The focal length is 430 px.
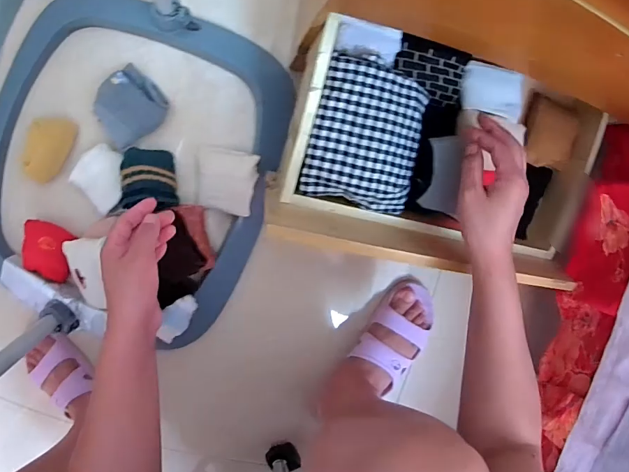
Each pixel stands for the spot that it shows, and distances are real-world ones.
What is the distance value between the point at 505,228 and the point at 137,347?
1.143ft

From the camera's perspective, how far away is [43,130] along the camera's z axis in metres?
0.474

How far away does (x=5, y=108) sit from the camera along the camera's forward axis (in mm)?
462

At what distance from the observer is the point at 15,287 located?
50.1cm

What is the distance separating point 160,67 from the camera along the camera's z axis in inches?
21.10

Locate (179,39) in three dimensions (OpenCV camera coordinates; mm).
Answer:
(-172, -257, 500)

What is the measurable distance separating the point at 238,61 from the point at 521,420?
0.527 metres

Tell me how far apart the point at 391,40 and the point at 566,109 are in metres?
0.289

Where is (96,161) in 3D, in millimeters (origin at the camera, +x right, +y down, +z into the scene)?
(-283, -93, 503)

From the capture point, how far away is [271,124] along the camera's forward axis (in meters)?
0.545

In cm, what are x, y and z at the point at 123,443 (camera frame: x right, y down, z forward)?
(-14.6, 17.8, 30.1)

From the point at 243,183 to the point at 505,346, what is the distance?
36.1 cm

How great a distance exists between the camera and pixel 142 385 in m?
0.336

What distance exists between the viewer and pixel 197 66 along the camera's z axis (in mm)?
537

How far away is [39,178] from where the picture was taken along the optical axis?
48.4cm

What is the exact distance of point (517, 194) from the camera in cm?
37.4
